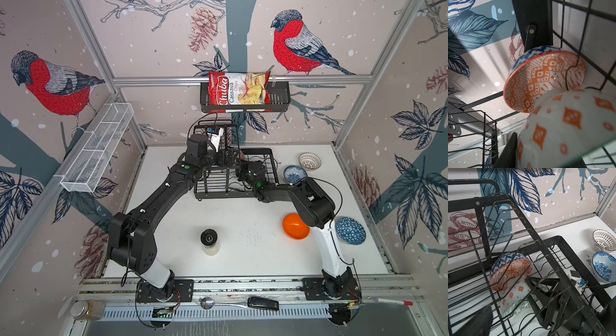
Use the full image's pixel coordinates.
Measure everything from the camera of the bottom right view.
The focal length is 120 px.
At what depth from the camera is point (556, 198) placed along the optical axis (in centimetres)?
50.9

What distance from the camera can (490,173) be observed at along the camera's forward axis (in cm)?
34.1

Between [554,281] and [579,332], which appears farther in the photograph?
[554,281]

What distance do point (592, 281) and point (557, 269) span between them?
0.28 m

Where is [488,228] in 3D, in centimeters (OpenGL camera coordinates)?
(-15.2, 8.2, -46.5)

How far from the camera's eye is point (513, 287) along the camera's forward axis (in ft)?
0.97

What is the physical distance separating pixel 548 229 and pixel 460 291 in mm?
393

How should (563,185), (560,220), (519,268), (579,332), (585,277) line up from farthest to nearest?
1. (560,220)
2. (563,185)
3. (585,277)
4. (519,268)
5. (579,332)

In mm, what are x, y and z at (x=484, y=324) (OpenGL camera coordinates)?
(-31, -45, -95)

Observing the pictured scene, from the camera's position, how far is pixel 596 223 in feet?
2.08

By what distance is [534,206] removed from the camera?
49.3cm

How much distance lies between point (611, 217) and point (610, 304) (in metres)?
0.69

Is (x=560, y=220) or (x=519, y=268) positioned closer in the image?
(x=519, y=268)

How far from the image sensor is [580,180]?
49.1cm

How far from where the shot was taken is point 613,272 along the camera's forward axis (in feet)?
1.43

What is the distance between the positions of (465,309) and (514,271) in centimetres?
15.0

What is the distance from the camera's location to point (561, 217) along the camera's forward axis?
611 millimetres
